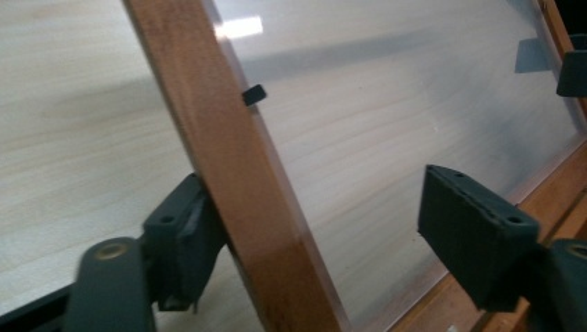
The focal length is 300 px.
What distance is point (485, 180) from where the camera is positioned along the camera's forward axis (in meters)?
0.222

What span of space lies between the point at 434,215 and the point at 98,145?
14.2cm

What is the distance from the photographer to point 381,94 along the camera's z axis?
225 millimetres

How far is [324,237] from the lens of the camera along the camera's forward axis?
0.510 ft

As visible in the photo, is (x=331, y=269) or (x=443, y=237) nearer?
(x=443, y=237)

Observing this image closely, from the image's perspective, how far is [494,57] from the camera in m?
0.325

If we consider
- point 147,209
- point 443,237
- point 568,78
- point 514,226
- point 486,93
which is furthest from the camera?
point 486,93

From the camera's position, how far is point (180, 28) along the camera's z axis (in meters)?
0.074

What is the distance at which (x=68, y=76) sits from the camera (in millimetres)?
147

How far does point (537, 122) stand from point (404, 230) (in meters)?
0.226

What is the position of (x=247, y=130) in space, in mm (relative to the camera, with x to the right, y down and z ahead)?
(-12, -9, 78)

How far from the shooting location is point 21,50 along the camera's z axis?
14.5 cm

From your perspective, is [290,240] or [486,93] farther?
[486,93]

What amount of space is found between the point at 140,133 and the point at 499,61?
36.0 centimetres

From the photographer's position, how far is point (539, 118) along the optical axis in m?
0.298

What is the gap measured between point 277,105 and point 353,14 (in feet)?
0.456

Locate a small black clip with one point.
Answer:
[254,94]

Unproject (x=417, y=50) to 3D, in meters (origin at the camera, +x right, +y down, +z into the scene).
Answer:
(0.113, -0.106, 0.273)
